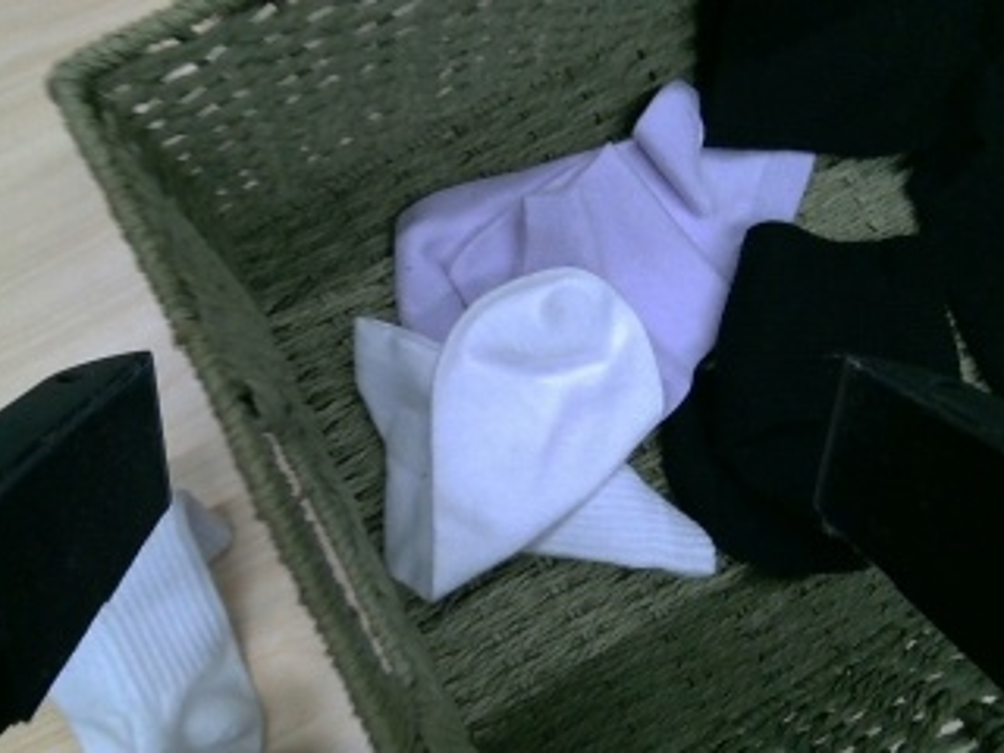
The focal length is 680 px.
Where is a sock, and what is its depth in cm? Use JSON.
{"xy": [516, 409], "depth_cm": 22.8}
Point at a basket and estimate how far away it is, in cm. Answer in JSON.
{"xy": [271, 117], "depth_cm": 20.6}
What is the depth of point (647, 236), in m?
0.257
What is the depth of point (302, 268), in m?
0.264
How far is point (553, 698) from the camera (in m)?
0.250
